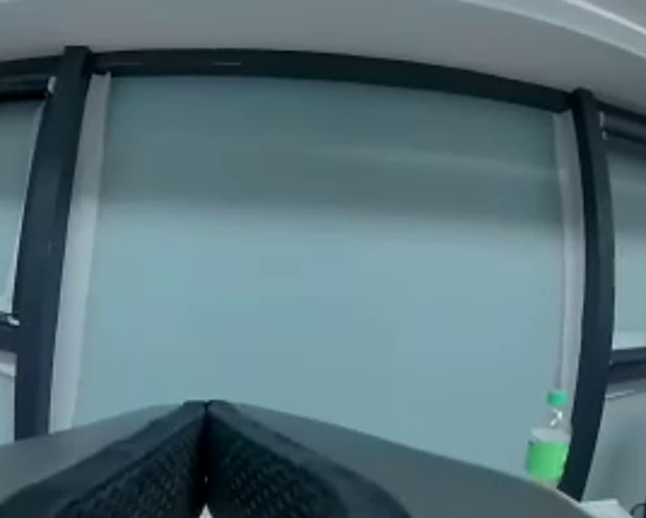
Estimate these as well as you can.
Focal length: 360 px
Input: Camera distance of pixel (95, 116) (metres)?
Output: Somewhere near 0.880 m.
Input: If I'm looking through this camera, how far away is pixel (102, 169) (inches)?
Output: Close to 35.6 in.
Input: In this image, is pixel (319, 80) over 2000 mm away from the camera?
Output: No.
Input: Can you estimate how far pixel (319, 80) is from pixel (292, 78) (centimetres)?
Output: 8.2 cm
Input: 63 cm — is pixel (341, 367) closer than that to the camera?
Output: No.
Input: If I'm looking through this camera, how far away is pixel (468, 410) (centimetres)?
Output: 105.4 cm from the camera.
